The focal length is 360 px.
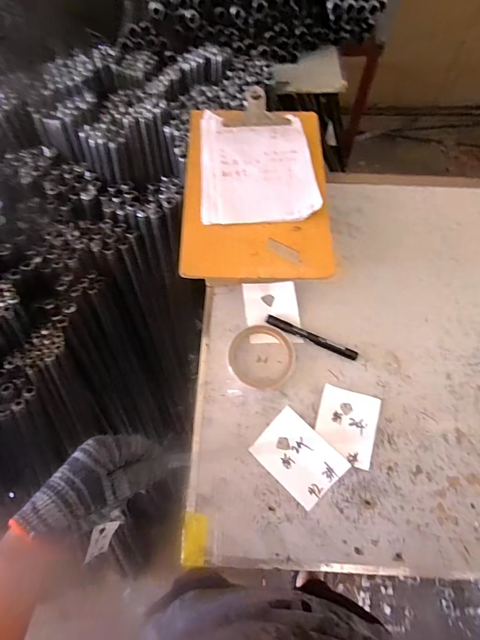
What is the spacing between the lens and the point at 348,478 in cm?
46.4

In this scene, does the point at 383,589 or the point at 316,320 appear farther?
the point at 383,589

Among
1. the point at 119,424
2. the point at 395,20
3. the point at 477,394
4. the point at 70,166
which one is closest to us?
the point at 477,394

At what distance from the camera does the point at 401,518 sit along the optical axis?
1.473ft

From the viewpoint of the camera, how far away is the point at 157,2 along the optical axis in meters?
0.669

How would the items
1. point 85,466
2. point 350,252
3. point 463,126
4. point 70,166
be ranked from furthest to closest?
point 463,126
point 70,166
point 350,252
point 85,466

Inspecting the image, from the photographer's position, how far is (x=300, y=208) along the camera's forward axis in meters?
0.477

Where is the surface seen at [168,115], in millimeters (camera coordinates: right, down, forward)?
(-134, -382, 678)

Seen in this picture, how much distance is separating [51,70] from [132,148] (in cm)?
20.7

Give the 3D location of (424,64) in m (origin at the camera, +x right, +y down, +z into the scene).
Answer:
(0.866, -1.198, 1.702)

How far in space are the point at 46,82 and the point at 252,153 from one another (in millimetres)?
475

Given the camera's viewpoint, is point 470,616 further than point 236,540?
Yes

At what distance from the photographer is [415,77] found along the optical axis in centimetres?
175.7

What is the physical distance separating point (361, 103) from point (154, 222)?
2.179 feet

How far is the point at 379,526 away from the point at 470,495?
126 millimetres

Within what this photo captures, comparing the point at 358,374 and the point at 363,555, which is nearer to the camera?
the point at 363,555

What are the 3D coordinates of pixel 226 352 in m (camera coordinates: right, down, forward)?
(-0.020, 0.046, 0.516)

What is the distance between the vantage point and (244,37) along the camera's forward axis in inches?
29.34

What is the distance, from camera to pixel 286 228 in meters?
0.475

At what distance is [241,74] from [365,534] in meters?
0.781

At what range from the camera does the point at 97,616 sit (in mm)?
1041

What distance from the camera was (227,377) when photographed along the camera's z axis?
50.5 cm

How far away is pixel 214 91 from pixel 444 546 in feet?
2.647
